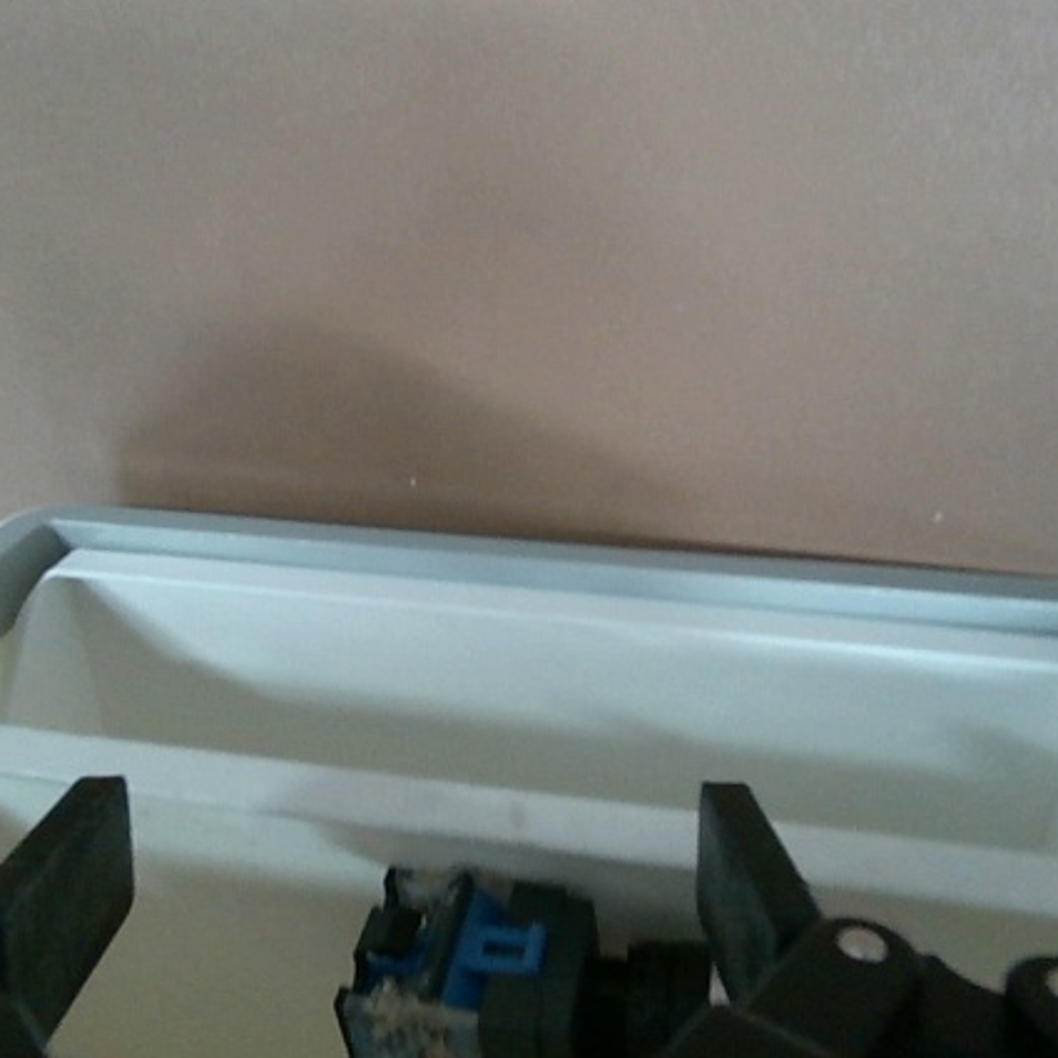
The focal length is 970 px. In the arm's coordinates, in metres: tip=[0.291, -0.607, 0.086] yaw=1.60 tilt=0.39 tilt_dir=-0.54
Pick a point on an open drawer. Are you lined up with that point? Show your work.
Open drawer: at (593, 581)
Spot straight below the gripper: (419, 823)
Offset right in the picture ≈ 0.021 m
Offset up in the picture ≈ 0.007 m
Picture right, in the arm's axes = (cos(yaw), sin(yaw)) = (cos(1.60), sin(1.60)) = (-0.029, 1.000)
Picture up, in the arm's axes = (-sin(yaw), cos(yaw)) = (-1.000, -0.029)
Move = offset right × picture right + offset up × picture up = 0.021 × (-0.029, 1.000) + 0.007 × (-1.000, -0.029) = (-0.008, 0.021) m
Goal = tip + move = (0.291, -0.607) + (-0.008, 0.021) = (0.283, -0.586) m
Distance to move = √((-0.008)² + 0.021²) = 0.022 m
Lined up (within 0.02 m)? 0.022 ≥ 0.02, so no
